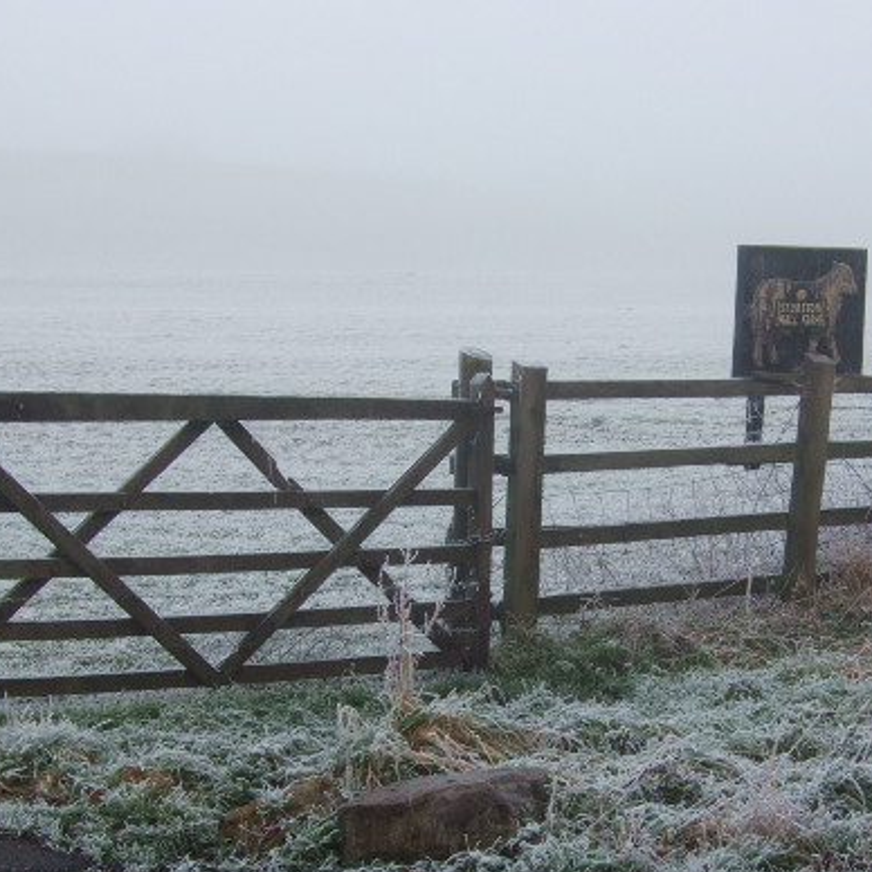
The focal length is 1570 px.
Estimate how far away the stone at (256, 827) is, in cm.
633.2
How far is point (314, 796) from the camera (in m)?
6.559
